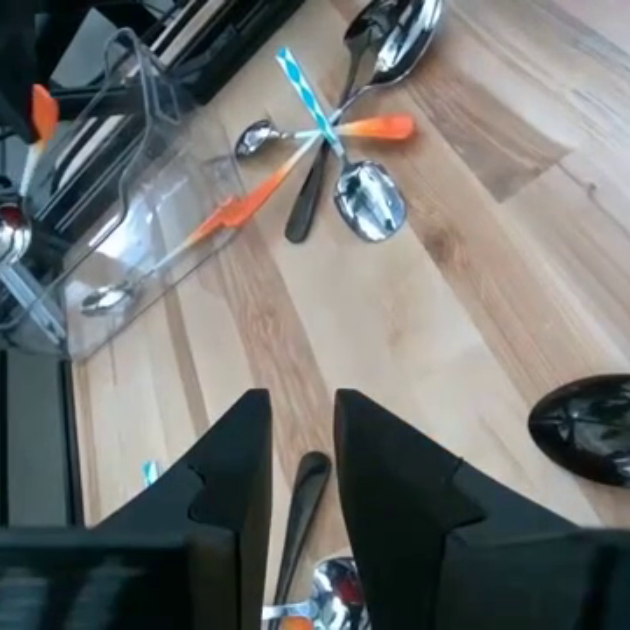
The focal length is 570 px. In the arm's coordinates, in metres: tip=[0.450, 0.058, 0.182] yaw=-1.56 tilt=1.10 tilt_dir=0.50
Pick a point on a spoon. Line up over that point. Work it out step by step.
Spoon: pixel (622, 427)
Where the gripper would land: (586, 536)
Offset right in the image ≈ 0.027 m
Offset up in the image ≈ 0.033 m
Image right, in the arm's axes = (cos(yaw), sin(yaw)) = (cos(-1.56), sin(-1.56)) = (0.011, -1.000)
Image up, in the arm's axes = (-sin(yaw), cos(yaw)) = (1.000, 0.011)
Move = offset right * image right + offset up * image up = 0.027 * (0.011, -1.000) + 0.033 * (1.000, 0.011) = (0.033, -0.027) m
Target = tip + move = (0.450, 0.058) + (0.033, -0.027) = (0.483, 0.031) m
Distance to move = sqrt(0.033^2 + (-0.027)^2) = 0.043 m
Lined up already (within 0.02 m)? 0.043 >= 0.02, so no
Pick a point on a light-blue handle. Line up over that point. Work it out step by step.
Light-blue handle: pixel (287, 62)
Where the gripper would land: (586, 536)
Offset right in the image ≈ -0.089 m
Offset up in the image ≈ 0.324 m
Image right, in the arm's axes = (cos(yaw), sin(yaw)) = (cos(-1.56), sin(-1.56)) = (0.011, -1.000)
Image up, in the arm's axes = (-sin(yaw), cos(yaw)) = (1.000, 0.011)
Move = offset right * image right + offset up * image up = -0.089 * (0.011, -1.000) + 0.324 * (1.000, 0.011) = (0.323, 0.093) m
Target = tip + move = (0.450, 0.058) + (0.323, 0.093) = (0.773, 0.151) m
Distance to move = sqrt(0.323^2 + 0.093^2) = 0.336 m
Lined up already (within 0.02 m)? 0.336 >= 0.02, so no
